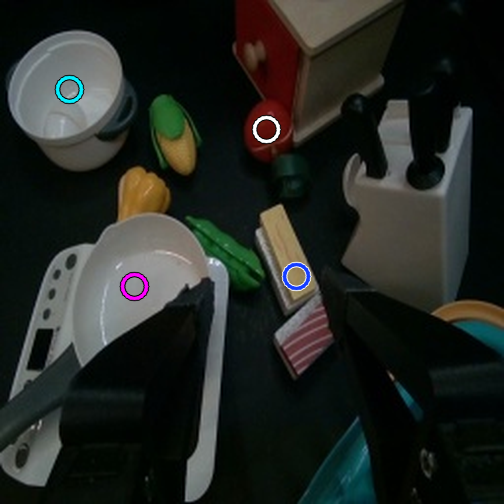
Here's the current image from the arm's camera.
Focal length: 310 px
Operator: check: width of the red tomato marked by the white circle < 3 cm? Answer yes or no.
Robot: No
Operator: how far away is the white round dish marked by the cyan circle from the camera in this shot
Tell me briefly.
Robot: Estimated at 36.1 cm.
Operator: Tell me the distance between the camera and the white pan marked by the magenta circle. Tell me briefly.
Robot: The depth is 26.7 cm.
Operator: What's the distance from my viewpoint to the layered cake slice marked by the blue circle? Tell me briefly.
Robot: I'd estimate 29.0 cm.
